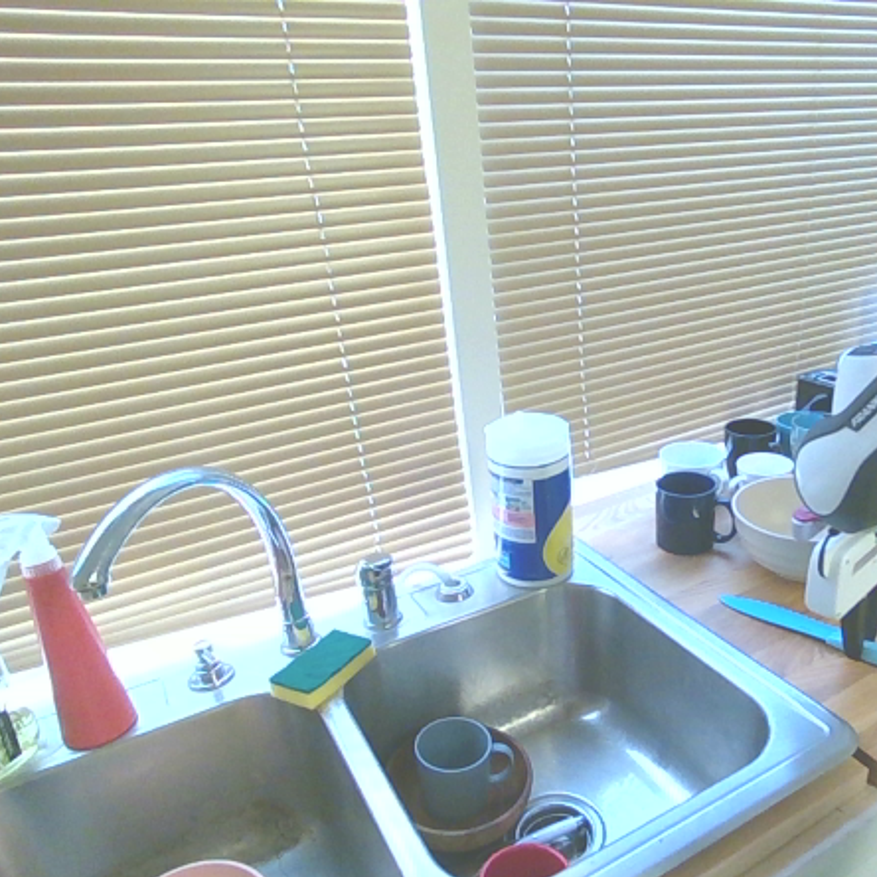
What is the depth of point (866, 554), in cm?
78.6
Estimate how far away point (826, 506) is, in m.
0.649
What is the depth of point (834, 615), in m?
0.763
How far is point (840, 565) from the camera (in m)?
0.745
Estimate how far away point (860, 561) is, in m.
0.780
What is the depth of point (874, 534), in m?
0.784
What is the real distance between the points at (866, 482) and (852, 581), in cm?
19.4
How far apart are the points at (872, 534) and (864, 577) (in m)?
0.046
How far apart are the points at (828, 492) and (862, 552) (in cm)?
16.5
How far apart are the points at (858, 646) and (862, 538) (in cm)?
14.8
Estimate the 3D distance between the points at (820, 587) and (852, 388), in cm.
19.4
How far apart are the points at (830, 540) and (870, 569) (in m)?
0.082
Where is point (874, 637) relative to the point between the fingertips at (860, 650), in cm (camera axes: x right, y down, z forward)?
1.4, -1.6, -0.3
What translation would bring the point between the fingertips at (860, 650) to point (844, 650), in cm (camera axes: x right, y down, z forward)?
-2.2, -0.3, -1.3
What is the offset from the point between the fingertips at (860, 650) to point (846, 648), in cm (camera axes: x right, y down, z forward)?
-2.2, -0.6, -1.6
